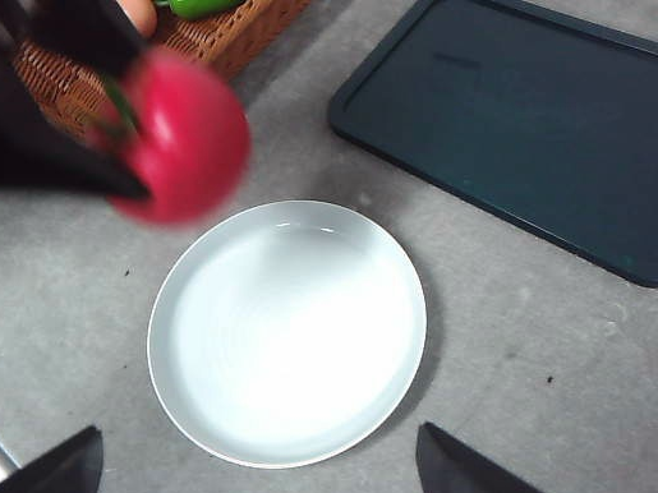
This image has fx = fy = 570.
how should the end effector move to reach the dark tray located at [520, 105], relative to itself
a) 18.2 centimeters right; 5.6 centimeters down; 32.1 centimeters forward
b) 18.2 centimeters right; 5.6 centimeters up; 32.1 centimeters forward
c) 18.2 centimeters left; 5.6 centimeters down; 32.1 centimeters forward
d) 18.2 centimeters left; 5.6 centimeters up; 32.1 centimeters forward
Answer: b)
Which horizontal and vertical shift centers the end effector on the tomato located at [188, 152]?
a) 2.8 centimeters right; 4.7 centimeters up
b) 2.8 centimeters right; 4.7 centimeters down
c) 2.8 centimeters left; 4.7 centimeters down
d) 2.8 centimeters left; 4.7 centimeters up
Answer: d)
Operator question: is the round white plate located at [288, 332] on the right of the gripper?
a) No
b) Yes
Answer: b)
how far away is the round white plate from the camera in this shot
a) 20.4 centimeters
b) 38.5 centimeters
c) 72.7 centimeters
Answer: b)
How far ahead of your fingertips is the tomato located at [188, 152], counting only the way the gripper faces?
a) 12.2 centimeters
b) 1.5 centimeters
c) 3.0 centimeters
d) 6.1 centimeters
Answer: a)
